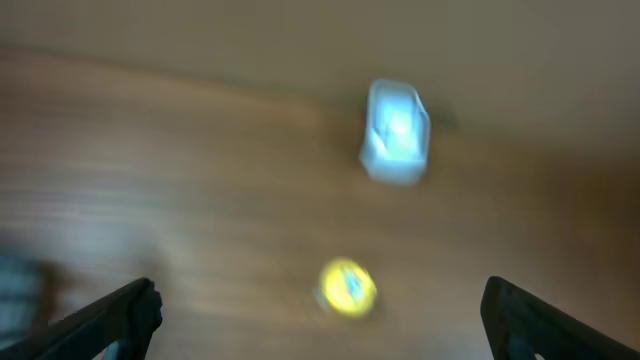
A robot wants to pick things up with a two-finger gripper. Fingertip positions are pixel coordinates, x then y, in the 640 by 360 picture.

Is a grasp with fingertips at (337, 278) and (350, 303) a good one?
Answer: No

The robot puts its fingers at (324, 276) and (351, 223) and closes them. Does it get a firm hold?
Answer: No

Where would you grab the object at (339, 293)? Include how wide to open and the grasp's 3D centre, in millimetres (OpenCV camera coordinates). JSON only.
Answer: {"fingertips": [[328, 264], [360, 318]], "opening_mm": 78, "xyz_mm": [30, 141, 417]}

